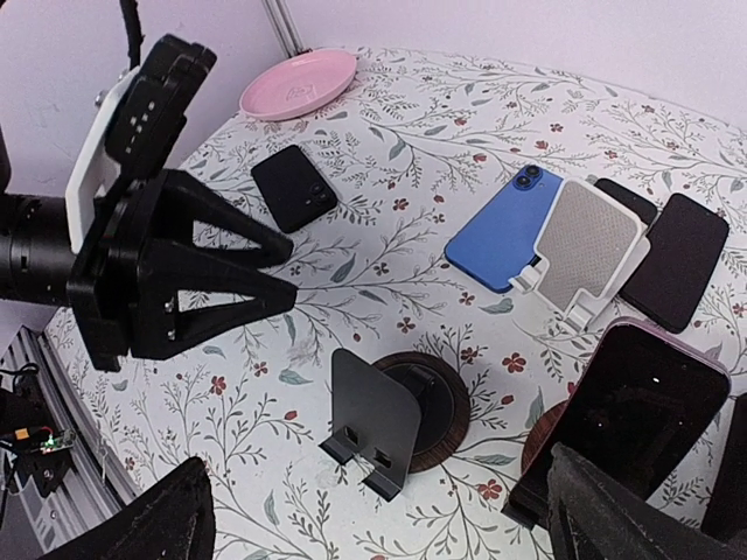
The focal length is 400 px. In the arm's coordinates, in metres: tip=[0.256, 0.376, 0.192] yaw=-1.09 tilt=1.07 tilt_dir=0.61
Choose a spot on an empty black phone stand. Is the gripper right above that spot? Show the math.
Empty black phone stand: at (382, 429)
Going straight down, the gripper lands at: (445, 503)
Gap right in the image: about -0.030 m
Gap up in the image: about 0.046 m
Image right, in the arm's axes = (cos(yaw), sin(yaw)) = (cos(-1.09), sin(-1.09)) = (0.462, -0.887)
Image up, in the arm's axes = (-sin(yaw), cos(yaw)) = (0.887, 0.462)
Move = gap right * image right + gap up * image up = -0.030 * (0.462, -0.887) + 0.046 * (0.887, 0.462) = (0.027, 0.048) m
Goal = tip + move = (0.256, 0.376) + (0.027, 0.048) = (0.283, 0.424) m
Distance to move = sqrt(0.027^2 + 0.048^2) = 0.055 m
Lined up (within 0.02 m)? 0.055 >= 0.02, so no
